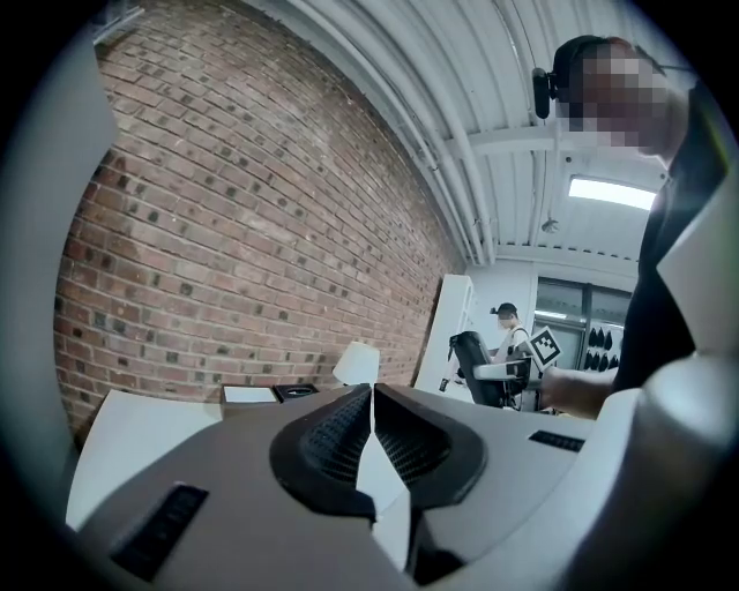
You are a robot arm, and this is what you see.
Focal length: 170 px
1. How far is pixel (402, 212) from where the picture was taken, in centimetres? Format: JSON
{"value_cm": 120.2}
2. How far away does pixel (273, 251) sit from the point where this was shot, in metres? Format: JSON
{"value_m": 0.612}
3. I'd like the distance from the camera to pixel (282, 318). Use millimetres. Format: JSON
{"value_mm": 676}
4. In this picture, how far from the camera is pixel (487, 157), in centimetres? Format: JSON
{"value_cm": 125.5}
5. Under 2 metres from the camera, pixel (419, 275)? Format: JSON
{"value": true}
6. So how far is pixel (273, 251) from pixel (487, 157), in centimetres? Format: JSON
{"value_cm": 205.8}
